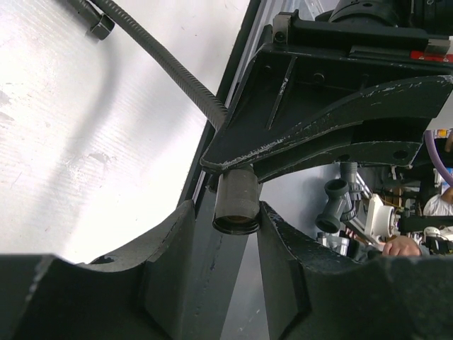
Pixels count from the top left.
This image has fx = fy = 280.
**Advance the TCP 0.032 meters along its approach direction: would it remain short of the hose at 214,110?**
yep

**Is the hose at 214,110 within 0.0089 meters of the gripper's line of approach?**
nope

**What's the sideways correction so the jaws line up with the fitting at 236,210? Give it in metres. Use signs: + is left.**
-0.006

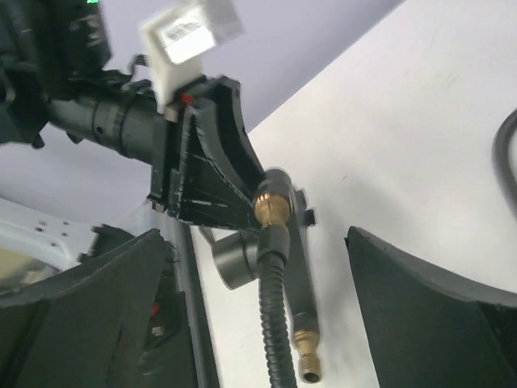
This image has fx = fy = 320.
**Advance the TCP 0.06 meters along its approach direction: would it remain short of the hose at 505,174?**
yep

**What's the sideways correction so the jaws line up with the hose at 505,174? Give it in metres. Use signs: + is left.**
-0.246

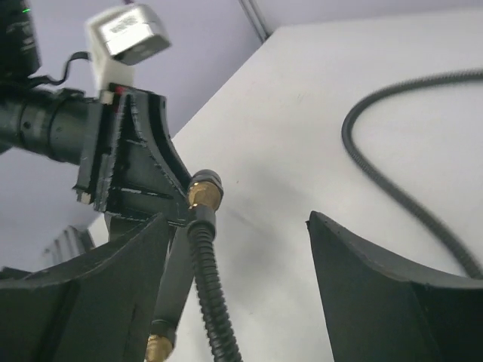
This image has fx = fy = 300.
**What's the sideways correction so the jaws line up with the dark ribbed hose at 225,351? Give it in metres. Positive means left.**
+0.006

